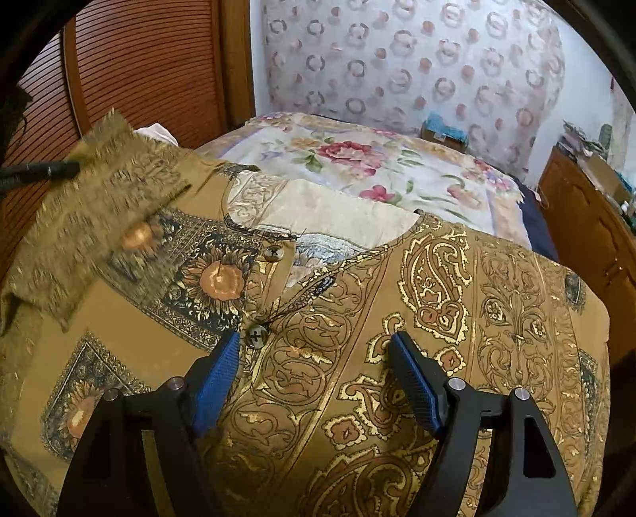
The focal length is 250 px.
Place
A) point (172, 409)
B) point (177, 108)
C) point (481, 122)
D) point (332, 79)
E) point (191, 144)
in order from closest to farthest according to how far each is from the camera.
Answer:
point (172, 409)
point (177, 108)
point (191, 144)
point (481, 122)
point (332, 79)

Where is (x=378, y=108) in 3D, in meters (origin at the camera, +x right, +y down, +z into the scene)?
(0.385, -0.997, 1.239)

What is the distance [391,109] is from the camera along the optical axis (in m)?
1.208

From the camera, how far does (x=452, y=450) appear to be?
42 millimetres

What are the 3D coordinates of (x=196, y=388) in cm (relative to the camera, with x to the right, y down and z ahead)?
(-3.9, 3.9, 6.8)

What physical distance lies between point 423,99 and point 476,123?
1.125 feet

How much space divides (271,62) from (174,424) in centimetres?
194.4

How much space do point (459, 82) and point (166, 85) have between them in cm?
143.4

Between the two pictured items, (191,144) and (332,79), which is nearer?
(191,144)

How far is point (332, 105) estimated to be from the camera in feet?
4.409

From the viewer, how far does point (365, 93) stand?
3.937 feet

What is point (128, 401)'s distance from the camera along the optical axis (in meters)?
0.055

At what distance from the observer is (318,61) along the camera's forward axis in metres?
1.153

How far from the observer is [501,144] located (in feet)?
3.305

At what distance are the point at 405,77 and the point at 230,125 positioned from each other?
3.340ft

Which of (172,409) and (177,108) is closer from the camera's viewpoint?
(172,409)

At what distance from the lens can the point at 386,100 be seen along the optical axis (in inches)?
46.36
